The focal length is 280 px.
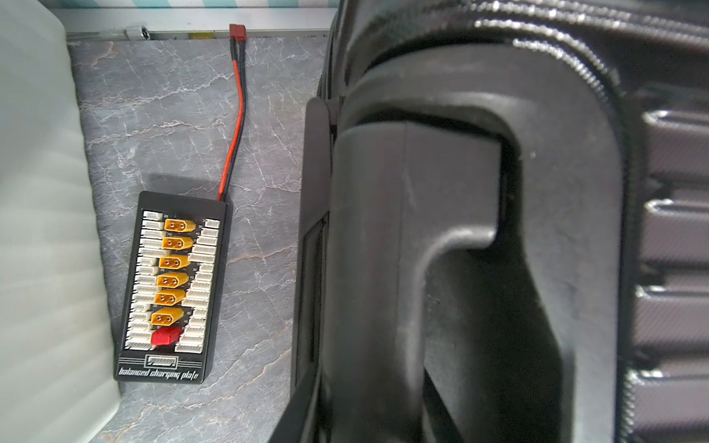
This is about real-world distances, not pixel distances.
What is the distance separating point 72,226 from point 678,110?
307mm

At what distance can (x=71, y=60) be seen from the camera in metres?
0.234

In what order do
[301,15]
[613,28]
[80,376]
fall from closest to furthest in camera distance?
[613,28]
[80,376]
[301,15]

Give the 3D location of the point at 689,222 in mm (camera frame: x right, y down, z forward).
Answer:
(85, 0, 68)

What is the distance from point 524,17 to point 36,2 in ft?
1.023

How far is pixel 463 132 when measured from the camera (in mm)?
65

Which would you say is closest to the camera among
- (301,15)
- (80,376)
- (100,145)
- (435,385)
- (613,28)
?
(613,28)

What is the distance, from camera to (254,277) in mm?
254

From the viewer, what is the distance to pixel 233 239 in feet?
0.825

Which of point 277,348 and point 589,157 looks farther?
point 277,348

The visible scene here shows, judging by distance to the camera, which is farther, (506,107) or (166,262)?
(166,262)

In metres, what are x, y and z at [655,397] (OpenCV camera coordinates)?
(0.079, 0.043, 0.070)

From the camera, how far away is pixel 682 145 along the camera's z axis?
0.066m

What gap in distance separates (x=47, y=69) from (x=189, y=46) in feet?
0.311

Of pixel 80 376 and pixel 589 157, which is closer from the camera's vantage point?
pixel 589 157

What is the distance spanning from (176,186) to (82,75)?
0.109 meters

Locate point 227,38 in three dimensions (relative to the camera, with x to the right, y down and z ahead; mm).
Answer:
(-113, -152, 254)

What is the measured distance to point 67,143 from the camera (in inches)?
8.18

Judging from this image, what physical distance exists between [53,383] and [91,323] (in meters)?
0.041

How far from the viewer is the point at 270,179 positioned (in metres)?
0.257

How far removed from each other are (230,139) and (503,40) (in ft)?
0.785

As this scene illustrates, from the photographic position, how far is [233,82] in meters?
0.253

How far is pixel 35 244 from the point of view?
0.172 metres
